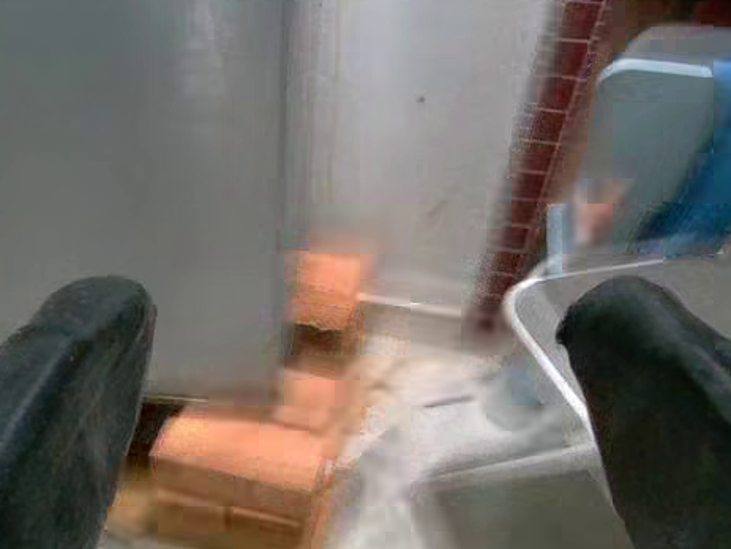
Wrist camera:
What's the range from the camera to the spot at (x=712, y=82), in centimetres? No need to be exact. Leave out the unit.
72

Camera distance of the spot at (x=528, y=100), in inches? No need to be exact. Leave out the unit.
38

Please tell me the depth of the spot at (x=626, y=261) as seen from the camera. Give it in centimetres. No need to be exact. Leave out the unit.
87

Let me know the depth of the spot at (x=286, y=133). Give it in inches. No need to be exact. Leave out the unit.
23

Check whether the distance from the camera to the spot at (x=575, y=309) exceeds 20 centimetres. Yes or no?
No.

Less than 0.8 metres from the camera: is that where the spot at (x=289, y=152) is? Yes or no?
Yes.

